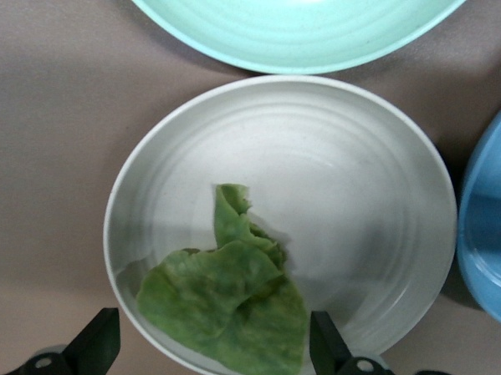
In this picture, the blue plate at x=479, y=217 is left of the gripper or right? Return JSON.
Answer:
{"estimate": "right"}
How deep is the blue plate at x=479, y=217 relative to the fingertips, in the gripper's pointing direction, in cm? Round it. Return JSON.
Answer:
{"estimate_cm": 3}
